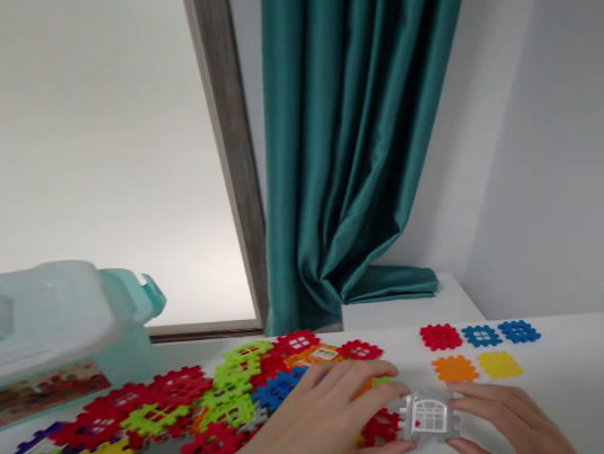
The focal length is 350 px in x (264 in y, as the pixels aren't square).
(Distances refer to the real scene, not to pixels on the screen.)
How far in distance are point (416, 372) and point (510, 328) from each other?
191mm

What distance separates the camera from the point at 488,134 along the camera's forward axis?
0.96 meters

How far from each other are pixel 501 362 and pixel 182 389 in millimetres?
400

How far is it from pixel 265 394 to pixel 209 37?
35.45 inches

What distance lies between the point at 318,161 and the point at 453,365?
631 millimetres

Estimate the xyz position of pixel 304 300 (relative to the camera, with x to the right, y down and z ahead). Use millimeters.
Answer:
(8, 327, 1196)

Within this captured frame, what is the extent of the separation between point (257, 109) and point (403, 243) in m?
0.64

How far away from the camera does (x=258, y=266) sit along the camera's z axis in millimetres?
1204

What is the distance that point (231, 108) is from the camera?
93.9cm

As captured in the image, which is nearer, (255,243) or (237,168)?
(237,168)

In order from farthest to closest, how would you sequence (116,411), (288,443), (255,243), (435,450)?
(255,243) → (116,411) → (435,450) → (288,443)

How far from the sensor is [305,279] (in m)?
1.09

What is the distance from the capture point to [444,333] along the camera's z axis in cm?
46.7

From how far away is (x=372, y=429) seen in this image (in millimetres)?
339

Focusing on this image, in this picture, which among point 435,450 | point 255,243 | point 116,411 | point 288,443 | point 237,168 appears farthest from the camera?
point 255,243

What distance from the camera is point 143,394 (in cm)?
44.3

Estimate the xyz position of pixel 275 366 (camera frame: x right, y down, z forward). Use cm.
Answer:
(-3.3, 23.0, 44.4)

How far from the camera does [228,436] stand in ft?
1.13

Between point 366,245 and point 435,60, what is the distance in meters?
0.65

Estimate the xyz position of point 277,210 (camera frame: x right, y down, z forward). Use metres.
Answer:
(-0.052, -0.049, 0.917)

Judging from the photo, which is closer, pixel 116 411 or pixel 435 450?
pixel 435 450

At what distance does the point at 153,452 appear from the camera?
0.35 metres
